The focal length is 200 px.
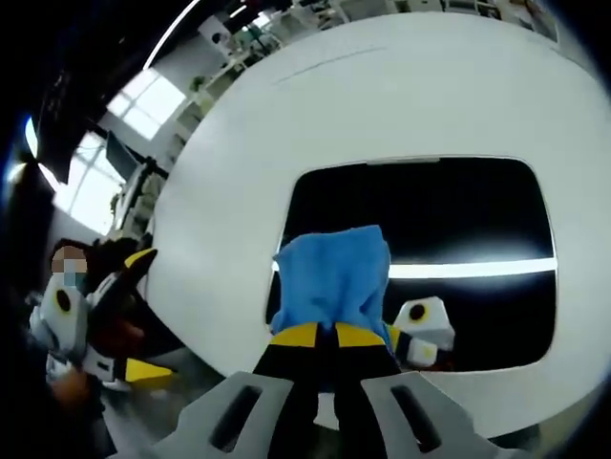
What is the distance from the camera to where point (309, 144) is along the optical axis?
0.752 ft

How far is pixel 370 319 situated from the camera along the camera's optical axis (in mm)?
103

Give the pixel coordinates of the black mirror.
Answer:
(439, 210)

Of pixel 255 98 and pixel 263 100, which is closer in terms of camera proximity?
pixel 263 100

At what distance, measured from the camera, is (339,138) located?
20.9 centimetres

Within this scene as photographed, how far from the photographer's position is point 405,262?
4.96 inches

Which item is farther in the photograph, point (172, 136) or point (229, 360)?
point (172, 136)

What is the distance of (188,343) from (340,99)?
0.405m

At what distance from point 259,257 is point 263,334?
76mm

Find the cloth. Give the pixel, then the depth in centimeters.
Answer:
(333, 273), 11.2 centimeters

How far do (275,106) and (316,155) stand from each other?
21.6cm

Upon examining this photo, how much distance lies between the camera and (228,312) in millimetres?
191

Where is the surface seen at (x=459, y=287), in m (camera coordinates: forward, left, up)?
(0.101, -0.092, -0.035)

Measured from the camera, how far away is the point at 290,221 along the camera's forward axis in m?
0.189

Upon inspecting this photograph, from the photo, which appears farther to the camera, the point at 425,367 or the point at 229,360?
the point at 229,360

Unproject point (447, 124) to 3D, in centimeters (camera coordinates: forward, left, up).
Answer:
(14.9, -13.3, 10.9)

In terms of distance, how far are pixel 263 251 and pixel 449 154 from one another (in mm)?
201

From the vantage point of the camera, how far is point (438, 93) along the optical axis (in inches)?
6.59

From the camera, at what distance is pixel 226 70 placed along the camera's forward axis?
258.1cm
